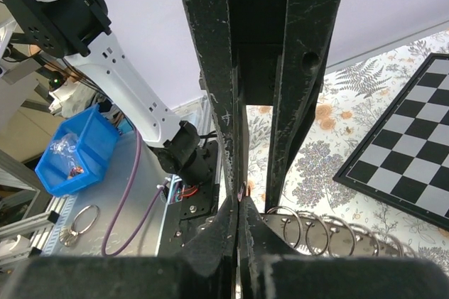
1. Is the breadth of the blue bin at (96, 133) smaller than 0.5 m?
Yep
2. Range to the blue bin at (96, 133)? Answer in a sentence.
The estimated depth of the blue bin at (96, 133) from the camera is 0.870 m.
